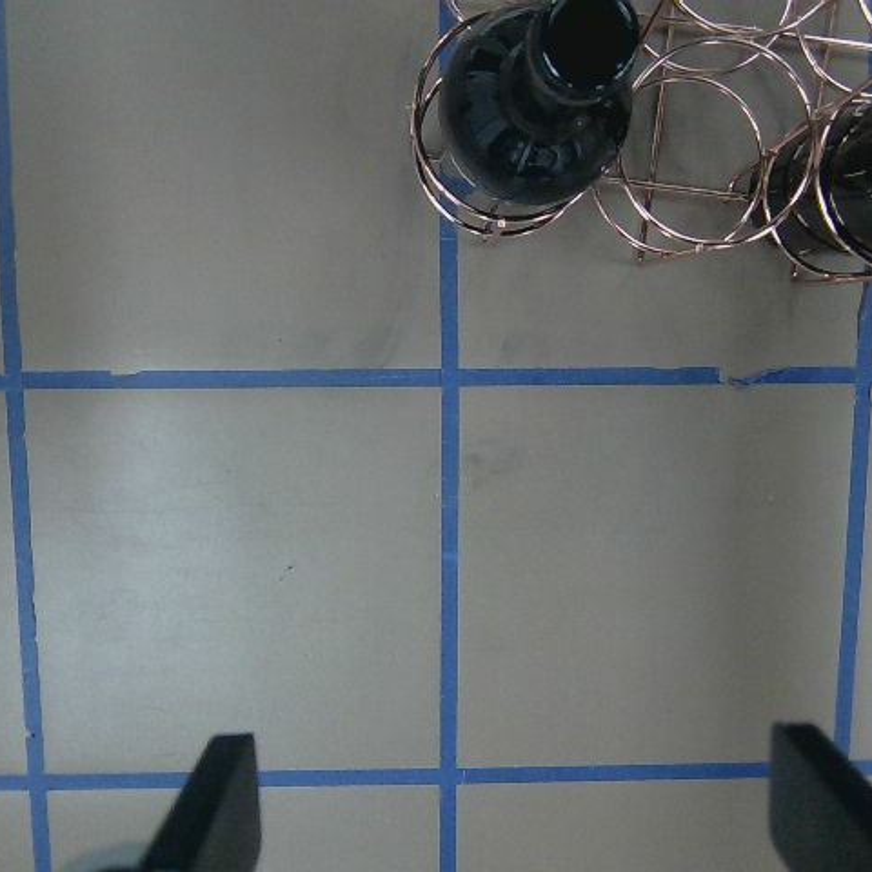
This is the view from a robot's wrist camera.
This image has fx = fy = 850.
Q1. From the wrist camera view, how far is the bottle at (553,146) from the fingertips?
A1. 0.209 metres.

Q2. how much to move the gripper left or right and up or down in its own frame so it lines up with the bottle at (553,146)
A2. Right: 0.025 metres, up: 0.143 metres.

